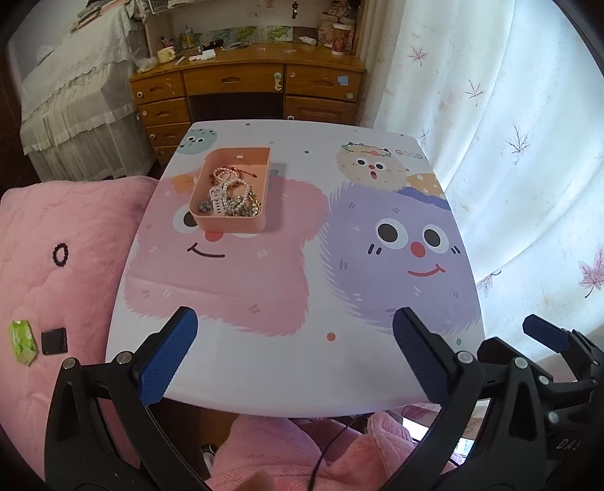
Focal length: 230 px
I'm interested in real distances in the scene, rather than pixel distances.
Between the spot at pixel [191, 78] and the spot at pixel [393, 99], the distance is 90.8 cm.
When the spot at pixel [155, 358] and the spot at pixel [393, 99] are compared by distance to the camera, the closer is the spot at pixel [155, 358].
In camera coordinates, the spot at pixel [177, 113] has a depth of 100.8 cm.
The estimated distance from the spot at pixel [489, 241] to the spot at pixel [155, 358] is 50.0 cm.
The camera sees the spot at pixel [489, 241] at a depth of 33.1 cm.
